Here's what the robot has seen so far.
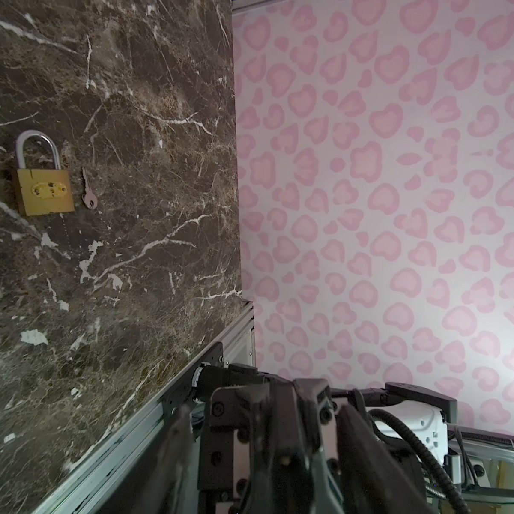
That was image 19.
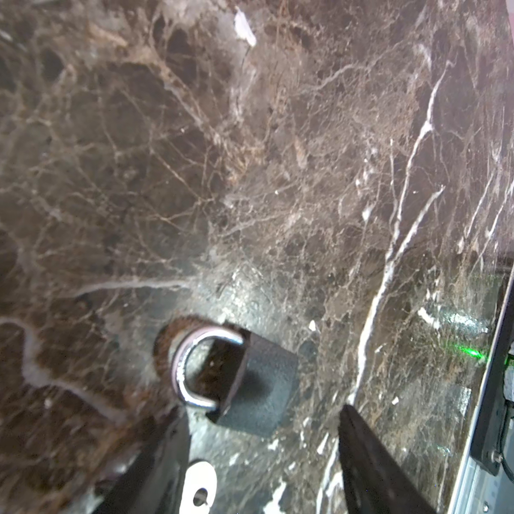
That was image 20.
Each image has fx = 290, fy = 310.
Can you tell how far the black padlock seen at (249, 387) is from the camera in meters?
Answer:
0.105 meters.
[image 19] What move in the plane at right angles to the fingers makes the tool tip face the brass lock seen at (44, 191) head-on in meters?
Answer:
Left: 0.200 meters, then up: 0.019 meters.
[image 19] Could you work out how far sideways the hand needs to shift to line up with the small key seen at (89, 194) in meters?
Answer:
Left: 0.193 meters.
